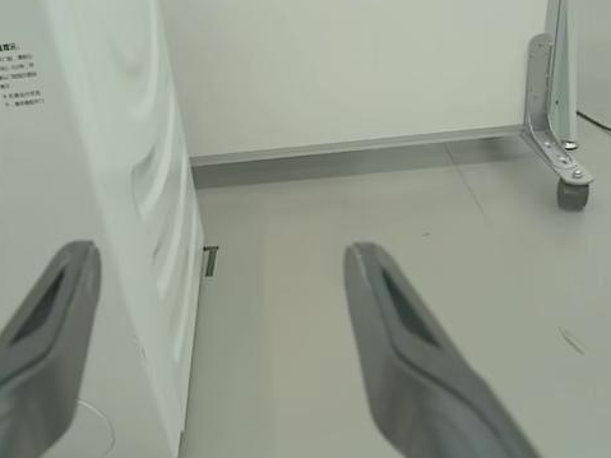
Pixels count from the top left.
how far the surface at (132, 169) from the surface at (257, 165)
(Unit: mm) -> about 700 millimetres
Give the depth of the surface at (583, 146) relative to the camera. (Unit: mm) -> about 1195 millimetres
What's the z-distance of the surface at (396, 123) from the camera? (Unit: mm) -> about 1105 millimetres
